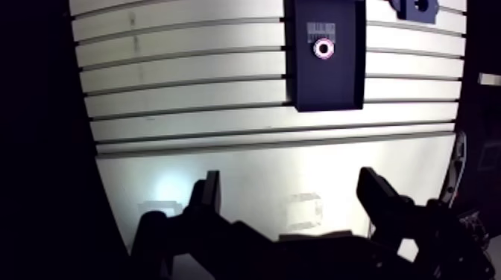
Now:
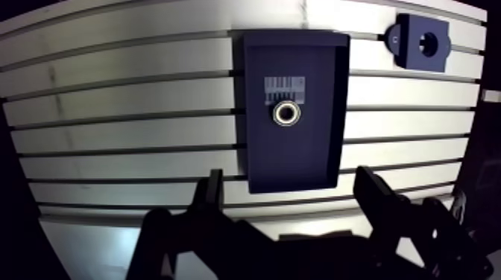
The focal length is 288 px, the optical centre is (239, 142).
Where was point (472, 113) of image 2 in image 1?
[461, 61]
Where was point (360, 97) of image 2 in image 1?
[375, 41]
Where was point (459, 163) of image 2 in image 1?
[456, 104]
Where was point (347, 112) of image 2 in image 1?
[367, 53]
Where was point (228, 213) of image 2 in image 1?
[276, 137]
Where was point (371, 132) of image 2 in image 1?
[385, 70]
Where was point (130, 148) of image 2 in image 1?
[198, 79]
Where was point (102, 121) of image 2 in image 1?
[175, 57]
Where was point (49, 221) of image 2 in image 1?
[106, 159]
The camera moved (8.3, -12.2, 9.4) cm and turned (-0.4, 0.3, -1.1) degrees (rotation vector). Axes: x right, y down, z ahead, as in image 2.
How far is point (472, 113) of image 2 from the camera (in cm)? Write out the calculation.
Match in image 1: (461, 61)
Lens distortion: too large to triangulate
Depth ≈ 37.5 cm
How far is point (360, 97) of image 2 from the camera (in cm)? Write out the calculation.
Match in image 1: (375, 41)
Lens distortion: too large to triangulate
Depth ≈ 36.3 cm
